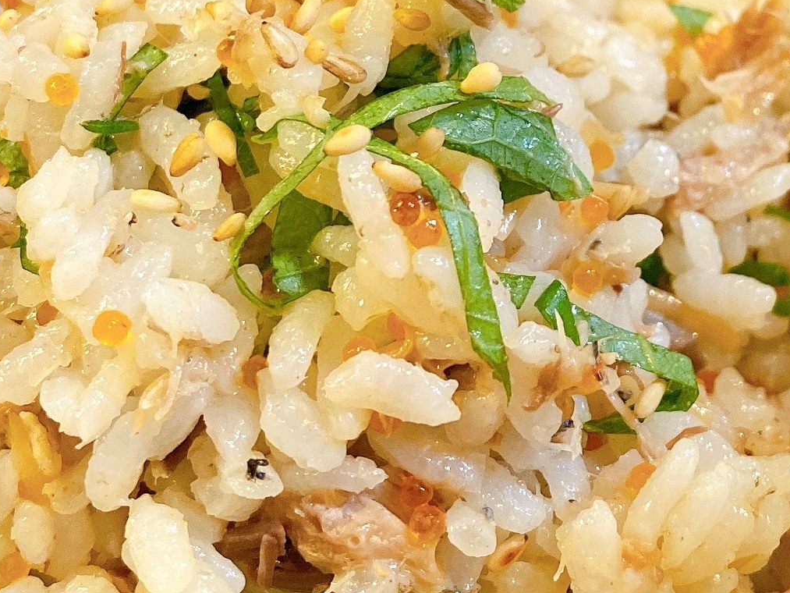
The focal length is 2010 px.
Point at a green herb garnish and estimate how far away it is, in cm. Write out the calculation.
Location: (461, 260)
Edge pixels: (395, 145), (509, 392)
Size in the image = √((509 − 395)² + (392 − 145)²) = 272 px
Actual size ≈ 2.3 cm
Depth = focal length × actual size ÷ size in the image = 2010 × 2.3 ÷ 272 = 17.0 cm
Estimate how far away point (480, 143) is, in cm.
18.1
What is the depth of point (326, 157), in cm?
17.4
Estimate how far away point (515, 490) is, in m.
0.174
